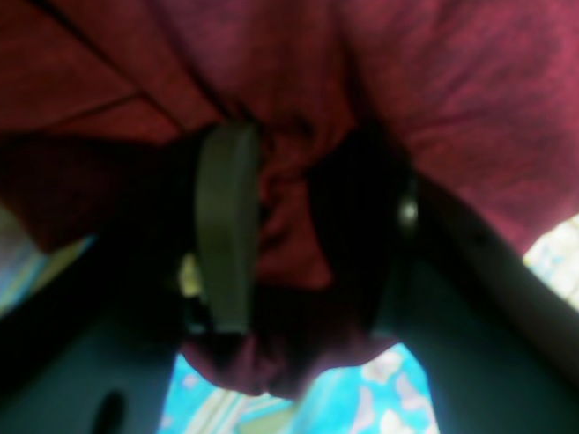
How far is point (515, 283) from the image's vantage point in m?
0.069

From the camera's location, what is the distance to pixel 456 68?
0.115 m

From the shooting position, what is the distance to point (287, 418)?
147 mm

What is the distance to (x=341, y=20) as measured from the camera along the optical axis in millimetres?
108

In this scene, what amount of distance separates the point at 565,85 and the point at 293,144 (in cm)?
7.2

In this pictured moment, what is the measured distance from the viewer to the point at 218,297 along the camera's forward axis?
0.316 feet

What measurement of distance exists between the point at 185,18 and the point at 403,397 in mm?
127

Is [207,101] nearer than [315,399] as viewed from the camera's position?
Yes

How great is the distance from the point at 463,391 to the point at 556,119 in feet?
0.269

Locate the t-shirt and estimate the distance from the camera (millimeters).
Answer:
(438, 32), 113 millimeters

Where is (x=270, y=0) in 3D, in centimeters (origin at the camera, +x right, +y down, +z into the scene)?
(-0.4, -4.8, 10.5)

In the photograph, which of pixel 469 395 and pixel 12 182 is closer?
pixel 469 395

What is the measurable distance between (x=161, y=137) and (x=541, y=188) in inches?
3.96

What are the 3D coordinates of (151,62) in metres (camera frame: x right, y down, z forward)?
(-0.030, -0.034, 0.105)

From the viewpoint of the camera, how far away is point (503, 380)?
64 millimetres

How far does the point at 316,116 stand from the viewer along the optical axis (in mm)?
115

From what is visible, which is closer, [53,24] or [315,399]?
[53,24]

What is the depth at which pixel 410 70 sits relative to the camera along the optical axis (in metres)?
0.114
